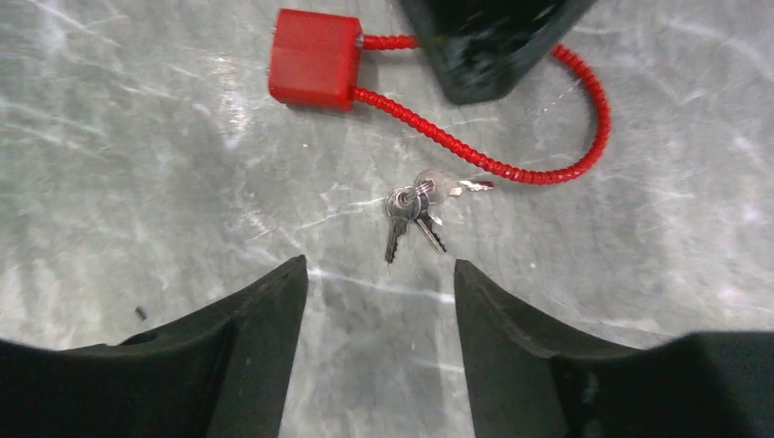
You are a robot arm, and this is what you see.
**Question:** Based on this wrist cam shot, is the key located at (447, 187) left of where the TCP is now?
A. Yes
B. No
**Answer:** B.

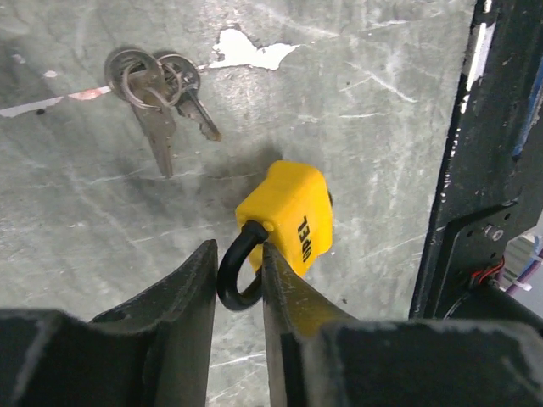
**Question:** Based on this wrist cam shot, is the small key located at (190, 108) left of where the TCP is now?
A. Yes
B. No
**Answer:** A.

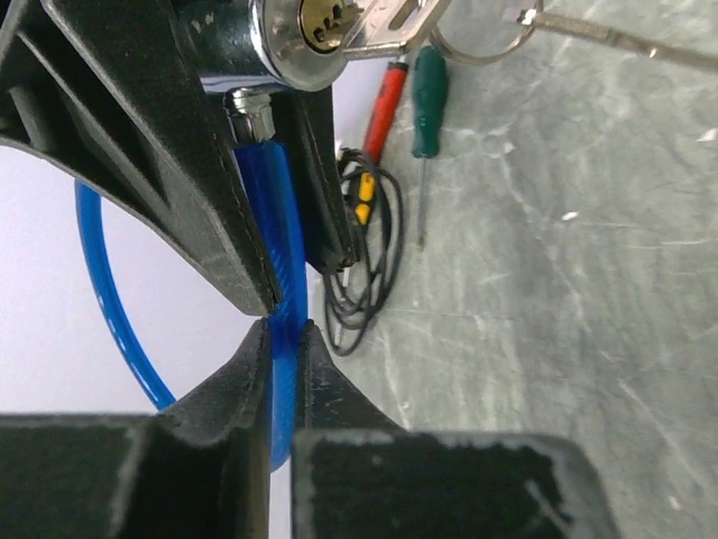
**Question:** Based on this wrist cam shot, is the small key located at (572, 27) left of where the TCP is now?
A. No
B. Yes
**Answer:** A.

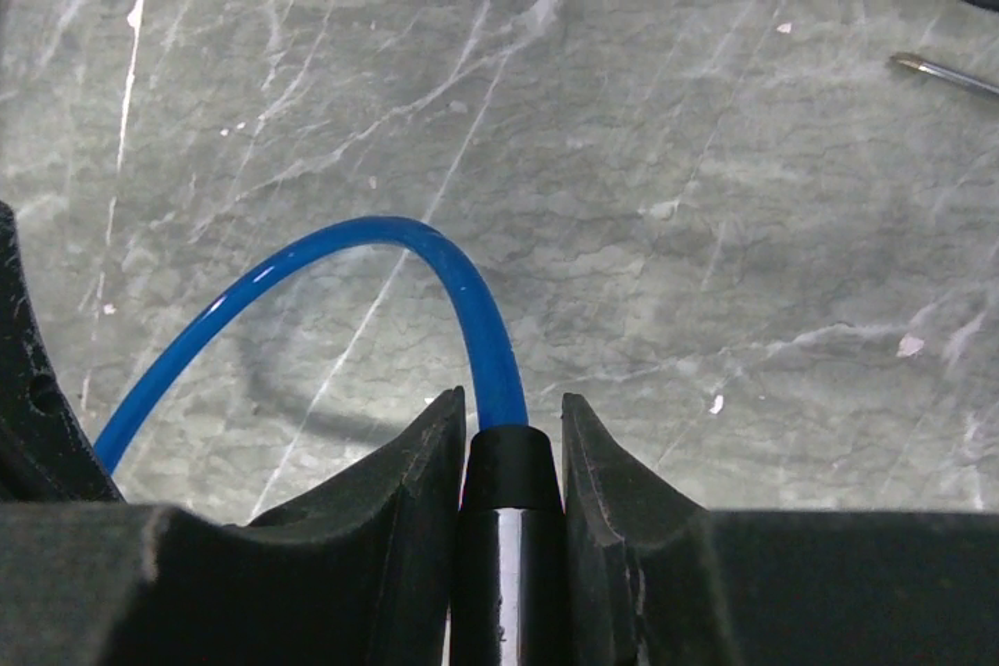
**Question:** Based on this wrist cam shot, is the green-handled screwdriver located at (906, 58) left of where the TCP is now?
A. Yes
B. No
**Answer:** B.

